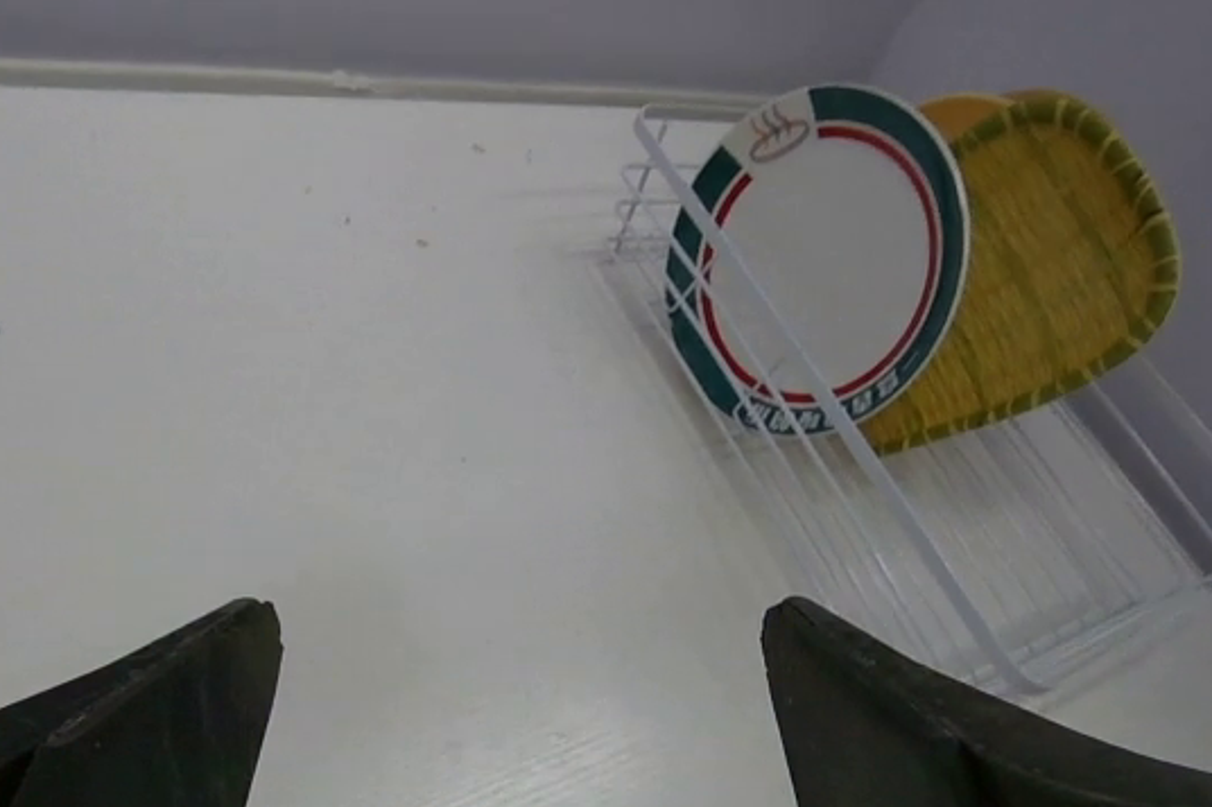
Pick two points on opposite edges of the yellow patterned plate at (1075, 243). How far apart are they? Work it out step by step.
Physical span ≈ 16.9 cm
Edges: (999, 420), (1097, 114)
Span in pixels = √((1097 − 999)² + (420 − 114)²) = 321 px
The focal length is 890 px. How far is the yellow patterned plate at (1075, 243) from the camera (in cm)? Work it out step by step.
Depth = focal length × physical span / span in pixels = 890 × 16.9 / 321 = 46.9 cm
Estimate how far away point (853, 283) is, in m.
0.50
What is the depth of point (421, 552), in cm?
44.4
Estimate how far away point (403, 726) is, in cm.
39.3
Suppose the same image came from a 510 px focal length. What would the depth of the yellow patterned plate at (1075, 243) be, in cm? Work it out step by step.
Depth = focal length × physical span / span in pixels = 510 × 16.9 / 321 = 26.9 cm
